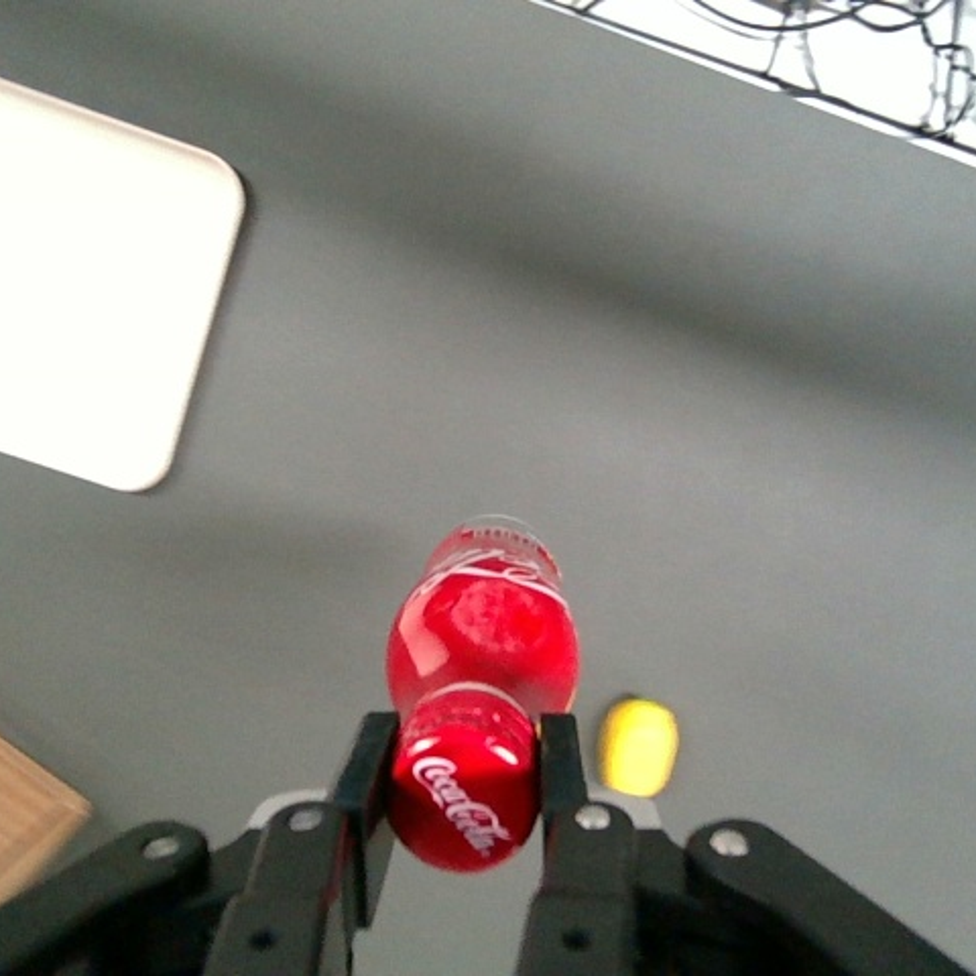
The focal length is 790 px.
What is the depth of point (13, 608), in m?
0.623
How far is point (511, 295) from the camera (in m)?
0.605
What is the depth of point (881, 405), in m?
0.622
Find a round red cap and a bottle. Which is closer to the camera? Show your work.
Round red cap: at (464, 781), depth ≈ 12.6 cm
Bottle: at (482, 655), depth ≈ 17.2 cm
Compare the depths: 12.6 < 17.2
Answer: round red cap
